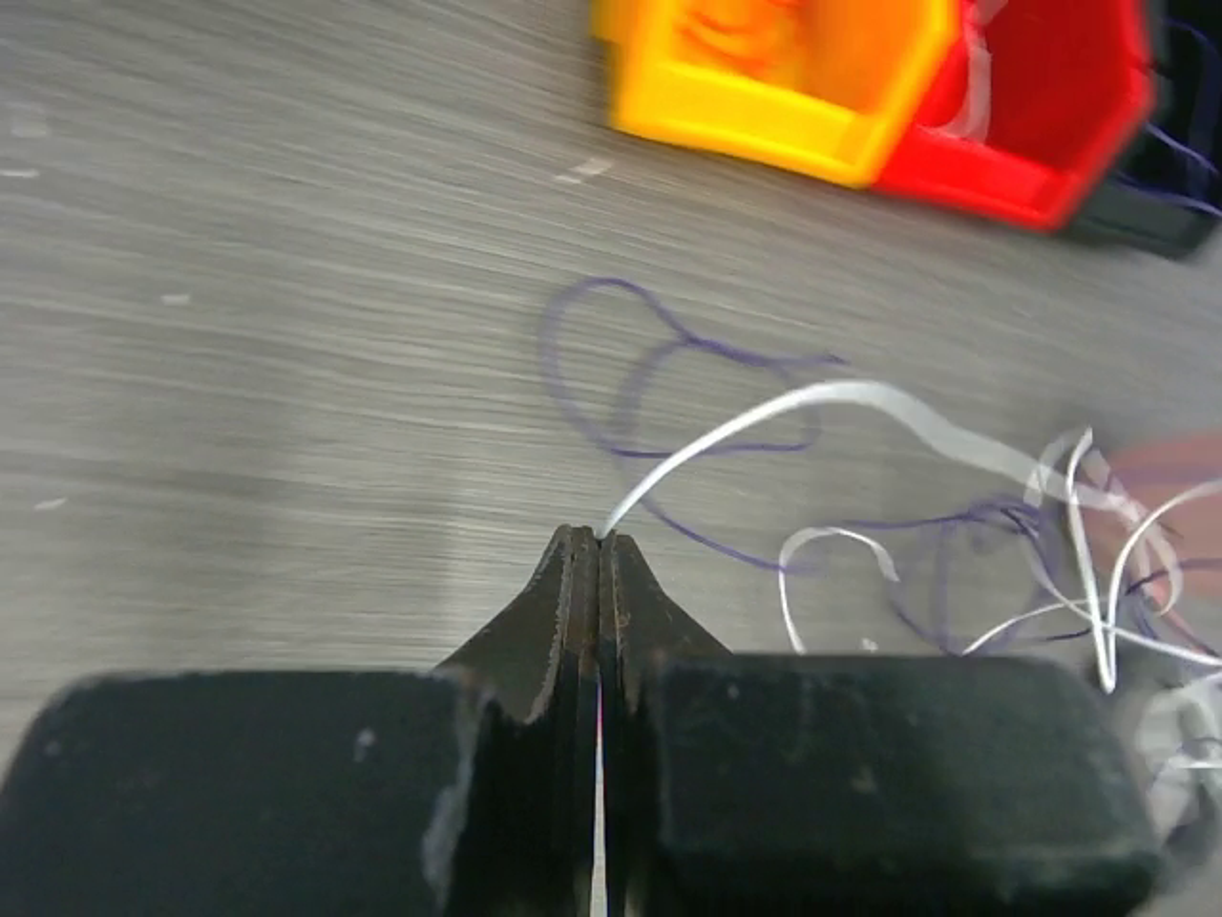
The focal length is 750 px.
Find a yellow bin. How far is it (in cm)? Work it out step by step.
Position in the image: (850, 81)
Edges: (611, 93), (925, 93)
Size in the image = 925 − 611 = 314 px
Actual size ≈ 13.0 cm
Depth = focal length × actual size ÷ size in the image = 750 × 13.0 ÷ 314 = 31.1 cm
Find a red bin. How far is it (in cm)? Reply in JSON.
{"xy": [1072, 71], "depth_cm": 35.9}
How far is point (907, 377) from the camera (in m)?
0.363
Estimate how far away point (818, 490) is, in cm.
33.4
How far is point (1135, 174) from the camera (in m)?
0.413
